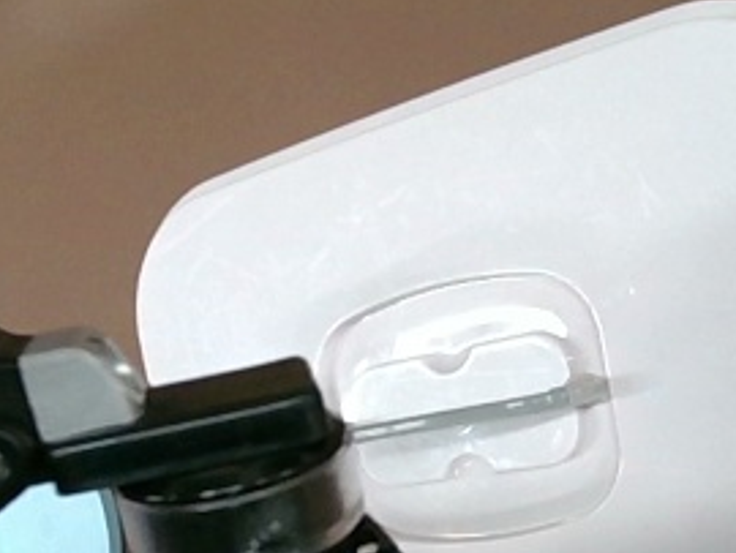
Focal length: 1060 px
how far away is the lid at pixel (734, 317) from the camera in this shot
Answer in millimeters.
342mm

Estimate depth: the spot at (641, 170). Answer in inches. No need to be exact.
14in

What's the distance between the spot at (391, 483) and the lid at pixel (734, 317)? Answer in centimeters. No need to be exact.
15cm

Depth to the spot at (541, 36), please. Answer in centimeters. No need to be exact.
54cm

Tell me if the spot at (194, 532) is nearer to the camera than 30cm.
yes

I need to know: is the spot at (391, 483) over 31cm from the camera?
yes

